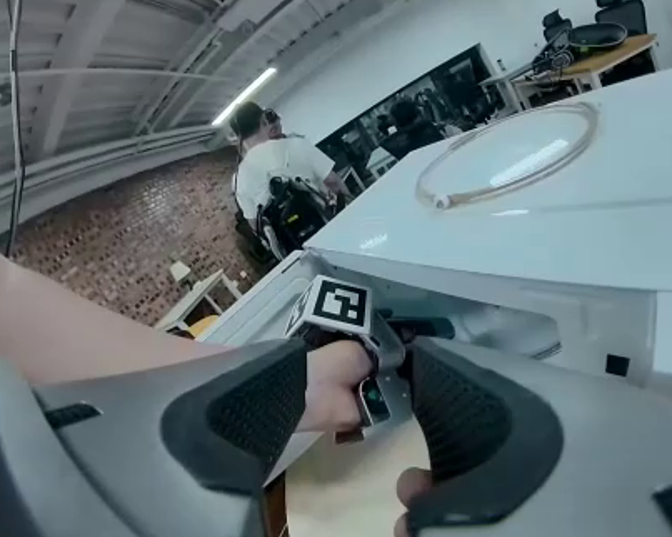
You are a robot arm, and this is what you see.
* **nearer to lens (pixel (362, 115) / pixel (536, 117)):** Pixel (536, 117)
* **more distant: pixel (230, 230) or pixel (361, 366):** Pixel (230, 230)
* **depth to pixel (155, 110):** 2.3 m
* **pixel (312, 124) depth from viewpoint:** 3.9 m
* **estimated depth of pixel (184, 294):** 2.9 m
